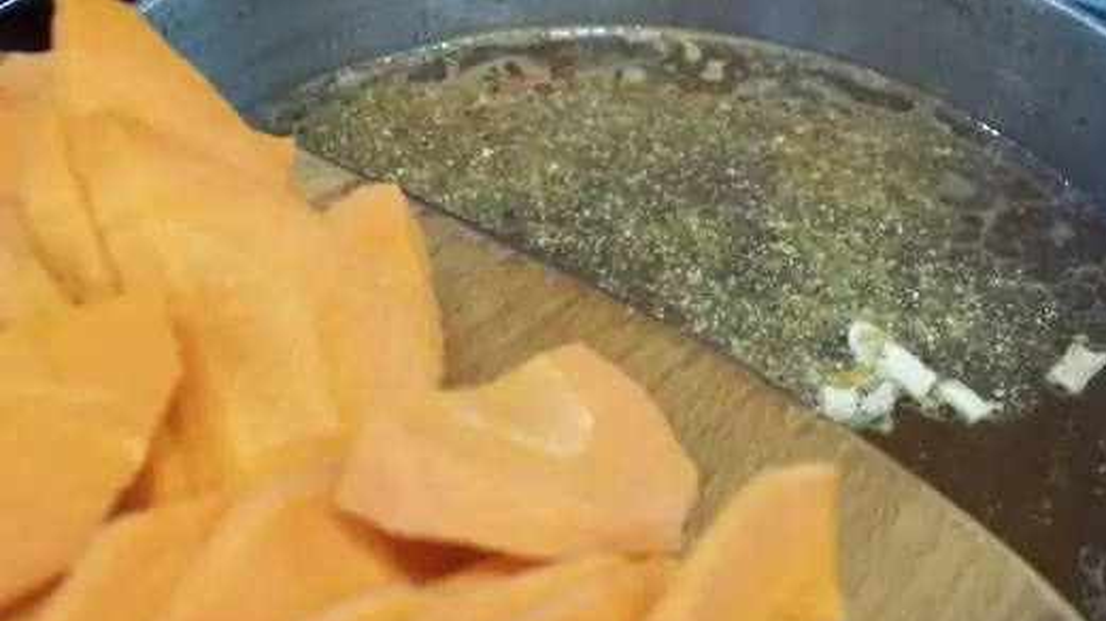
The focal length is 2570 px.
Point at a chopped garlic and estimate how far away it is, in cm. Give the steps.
Pixel: (890, 360)
Edges: (849, 328), (930, 392)
Size in pixels = sqrt((930 - 849)^2 + (392 - 328)^2) = 103 px
True size: about 1.9 cm
Depth = focal length * true size / size in pixels = 2570 * 1.9 / 103 = 47.4 cm
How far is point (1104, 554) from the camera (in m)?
0.453
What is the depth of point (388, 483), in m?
0.340
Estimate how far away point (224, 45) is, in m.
0.498
